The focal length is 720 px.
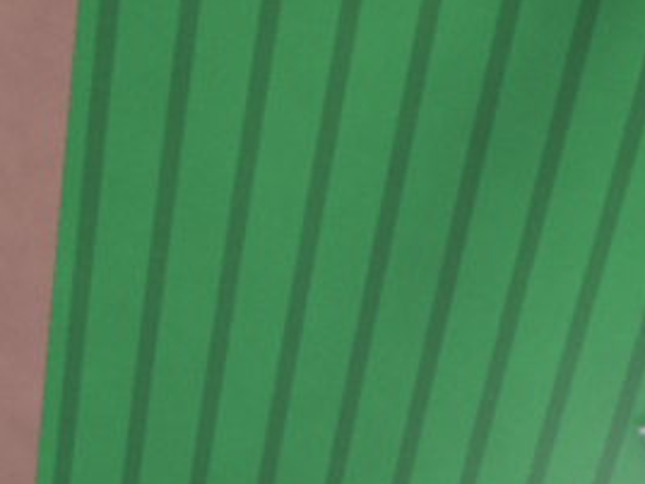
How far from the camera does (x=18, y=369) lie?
1322mm

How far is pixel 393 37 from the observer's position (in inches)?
16.95

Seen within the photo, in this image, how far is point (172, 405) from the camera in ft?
1.585

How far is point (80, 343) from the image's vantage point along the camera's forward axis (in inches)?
19.32

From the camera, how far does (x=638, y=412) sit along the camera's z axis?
0.418 meters

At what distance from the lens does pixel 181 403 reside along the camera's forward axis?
48.2 cm

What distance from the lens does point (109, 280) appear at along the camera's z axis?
1.582 feet

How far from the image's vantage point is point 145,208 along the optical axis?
1.549ft

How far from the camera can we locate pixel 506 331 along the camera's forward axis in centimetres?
43.2
